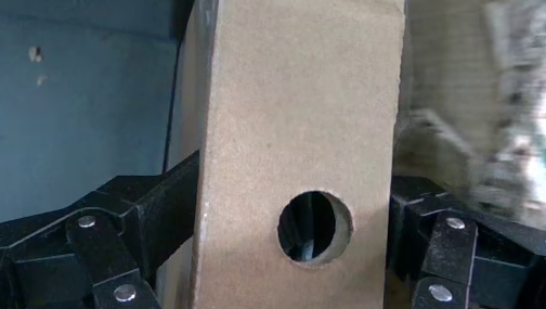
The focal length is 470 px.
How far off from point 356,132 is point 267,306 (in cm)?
5.0

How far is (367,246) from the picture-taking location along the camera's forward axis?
12.6 centimetres

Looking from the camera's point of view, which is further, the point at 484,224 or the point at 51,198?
the point at 51,198

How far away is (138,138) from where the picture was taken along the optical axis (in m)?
0.340

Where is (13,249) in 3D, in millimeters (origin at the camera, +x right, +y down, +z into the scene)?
(-54, 20, 95)

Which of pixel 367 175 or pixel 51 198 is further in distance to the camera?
pixel 51 198

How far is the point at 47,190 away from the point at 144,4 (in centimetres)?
14.8

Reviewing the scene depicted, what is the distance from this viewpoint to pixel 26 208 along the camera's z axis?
1.076ft

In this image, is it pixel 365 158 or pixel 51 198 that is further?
pixel 51 198

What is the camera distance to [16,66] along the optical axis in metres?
0.310

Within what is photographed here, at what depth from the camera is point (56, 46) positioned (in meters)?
0.314

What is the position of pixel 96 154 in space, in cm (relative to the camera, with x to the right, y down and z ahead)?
(-12.7, 0.0, 33.4)

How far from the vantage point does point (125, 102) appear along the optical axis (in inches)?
13.10

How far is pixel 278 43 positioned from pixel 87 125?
0.816 feet

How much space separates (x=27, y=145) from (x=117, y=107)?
67 mm

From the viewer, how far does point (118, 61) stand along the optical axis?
1.070 feet

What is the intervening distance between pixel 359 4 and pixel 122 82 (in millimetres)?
244

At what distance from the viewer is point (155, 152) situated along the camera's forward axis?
0.345 m

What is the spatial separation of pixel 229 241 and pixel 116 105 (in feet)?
0.798

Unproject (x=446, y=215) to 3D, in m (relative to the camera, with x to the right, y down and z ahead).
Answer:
(0.041, 0.014, 0.116)

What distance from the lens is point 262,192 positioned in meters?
0.119
